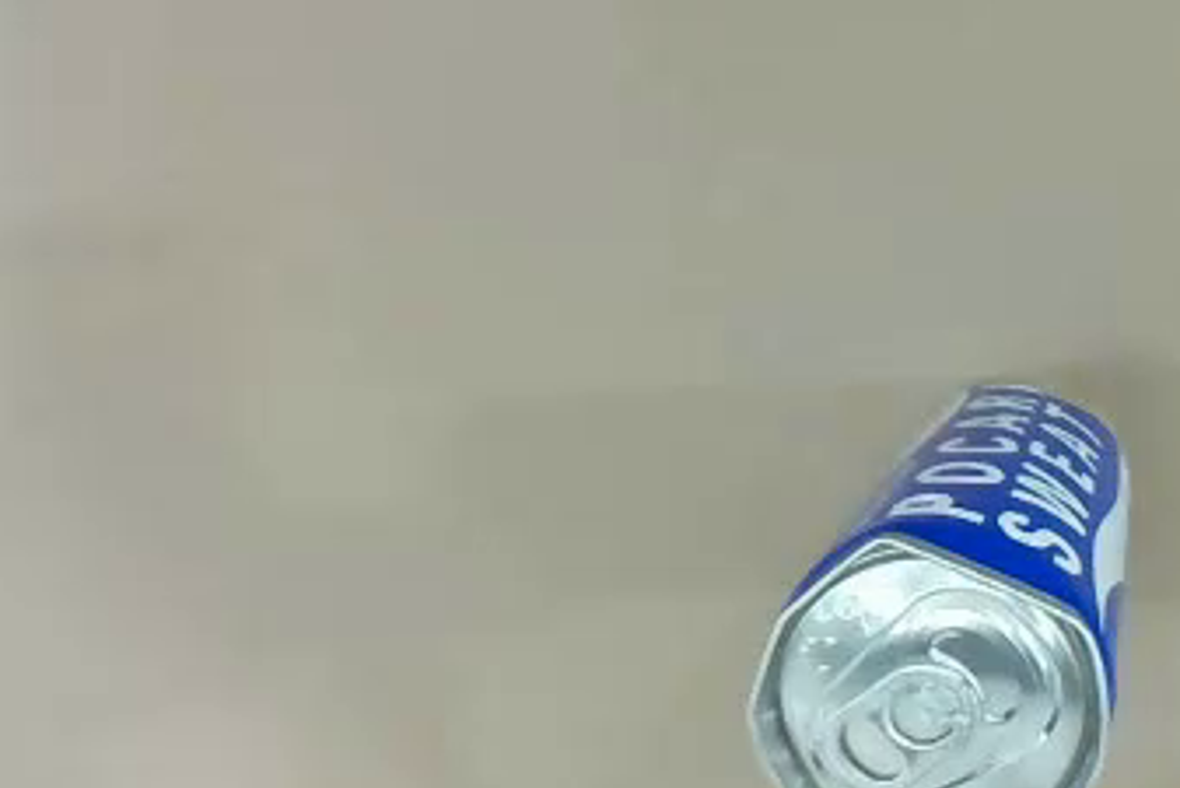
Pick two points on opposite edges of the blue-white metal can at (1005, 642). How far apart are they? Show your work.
Actual size: about 4.5 cm
Endpoints: (828, 554), (1113, 696)
Apparent size = sqrt((1113 - 828)^2 + (696 - 554)^2) = 318 px
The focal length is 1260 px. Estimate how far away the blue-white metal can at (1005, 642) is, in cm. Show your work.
Distance = focal length * actual size / apparent size = 1260 * 4.5 / 318 = 17.8 cm
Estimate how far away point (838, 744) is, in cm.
18.2
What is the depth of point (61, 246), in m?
0.365
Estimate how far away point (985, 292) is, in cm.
29.3
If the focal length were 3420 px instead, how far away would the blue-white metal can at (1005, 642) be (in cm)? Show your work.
Distance = focal length * actual size / apparent size = 3420 * 4.5 / 318 = 48.4 cm
